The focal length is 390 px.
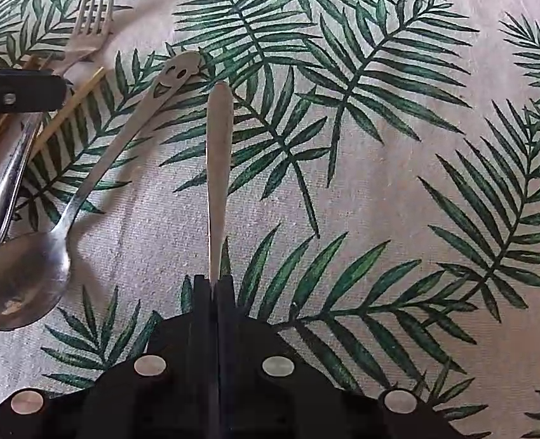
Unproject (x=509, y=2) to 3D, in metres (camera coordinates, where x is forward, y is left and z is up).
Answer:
(0.204, -0.175, 0.143)

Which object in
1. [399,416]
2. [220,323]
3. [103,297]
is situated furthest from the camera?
[103,297]

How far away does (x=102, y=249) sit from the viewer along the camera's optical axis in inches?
6.01

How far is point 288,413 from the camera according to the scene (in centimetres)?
7.4

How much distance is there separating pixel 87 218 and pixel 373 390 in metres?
0.137

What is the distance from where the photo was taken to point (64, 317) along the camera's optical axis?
14.3cm

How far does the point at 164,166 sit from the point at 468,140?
14.2cm

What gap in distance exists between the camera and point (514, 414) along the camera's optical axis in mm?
124

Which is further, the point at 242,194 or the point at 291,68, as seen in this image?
the point at 291,68

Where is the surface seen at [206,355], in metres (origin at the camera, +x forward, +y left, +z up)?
(0.088, 0.014, -0.032)

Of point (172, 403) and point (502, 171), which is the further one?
point (502, 171)

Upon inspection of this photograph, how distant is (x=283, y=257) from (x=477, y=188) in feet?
0.305

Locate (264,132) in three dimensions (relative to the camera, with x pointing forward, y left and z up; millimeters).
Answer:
(170, 2, 38)

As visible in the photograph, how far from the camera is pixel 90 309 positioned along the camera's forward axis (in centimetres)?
14.4

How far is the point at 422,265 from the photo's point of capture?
14.8cm

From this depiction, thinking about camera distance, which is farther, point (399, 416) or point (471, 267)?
point (471, 267)

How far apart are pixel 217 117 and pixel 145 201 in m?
0.048

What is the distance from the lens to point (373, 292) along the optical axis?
145 mm

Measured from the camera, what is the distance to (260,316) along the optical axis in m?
0.144

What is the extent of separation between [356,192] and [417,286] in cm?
4.6

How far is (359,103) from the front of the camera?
175 mm

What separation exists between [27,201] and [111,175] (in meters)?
0.046

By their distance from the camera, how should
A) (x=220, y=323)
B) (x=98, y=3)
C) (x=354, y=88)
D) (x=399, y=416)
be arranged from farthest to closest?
(x=98, y=3), (x=354, y=88), (x=220, y=323), (x=399, y=416)
